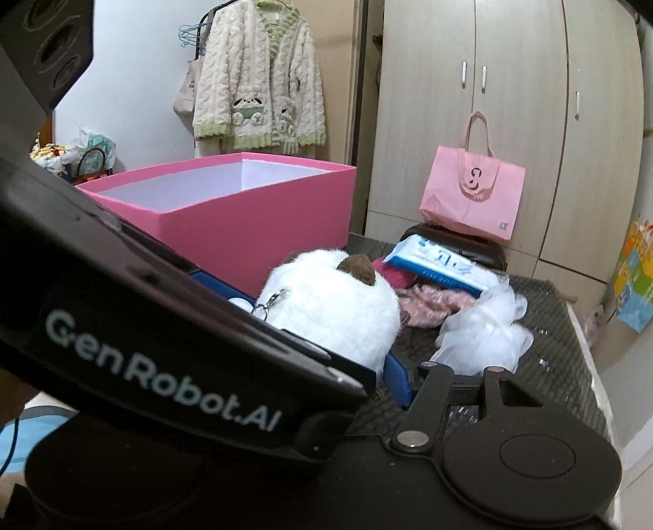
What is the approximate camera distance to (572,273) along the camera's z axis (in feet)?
2.780

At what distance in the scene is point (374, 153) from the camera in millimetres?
1079

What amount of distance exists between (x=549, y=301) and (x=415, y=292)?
0.216 meters

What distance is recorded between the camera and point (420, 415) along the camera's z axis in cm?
6.7

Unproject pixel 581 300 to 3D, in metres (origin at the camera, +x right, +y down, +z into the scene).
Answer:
(0.998, 0.066, 0.855)

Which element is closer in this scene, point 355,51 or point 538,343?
point 538,343

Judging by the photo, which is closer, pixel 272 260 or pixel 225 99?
pixel 272 260

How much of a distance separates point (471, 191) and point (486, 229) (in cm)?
13.1

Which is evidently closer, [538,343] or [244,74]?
[538,343]

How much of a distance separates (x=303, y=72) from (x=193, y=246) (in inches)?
45.87

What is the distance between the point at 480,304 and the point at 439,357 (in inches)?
2.26

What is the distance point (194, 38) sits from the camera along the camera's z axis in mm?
1023

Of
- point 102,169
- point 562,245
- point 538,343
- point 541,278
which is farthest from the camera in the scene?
point 102,169

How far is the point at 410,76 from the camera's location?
0.879 meters

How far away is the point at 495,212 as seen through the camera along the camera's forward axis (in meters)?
0.816

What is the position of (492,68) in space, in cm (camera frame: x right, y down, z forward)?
(58.1, -73.6, 72.1)

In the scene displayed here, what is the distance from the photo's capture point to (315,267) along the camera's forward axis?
0.135 metres

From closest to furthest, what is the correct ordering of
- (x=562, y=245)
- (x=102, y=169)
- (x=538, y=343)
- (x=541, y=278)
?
(x=538, y=343) < (x=562, y=245) < (x=541, y=278) < (x=102, y=169)

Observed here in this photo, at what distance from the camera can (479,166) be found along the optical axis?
839 millimetres

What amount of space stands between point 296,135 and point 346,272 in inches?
45.67

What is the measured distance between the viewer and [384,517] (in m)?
0.037

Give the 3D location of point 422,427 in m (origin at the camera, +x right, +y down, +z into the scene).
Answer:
(0.023, 0.033, 0.061)
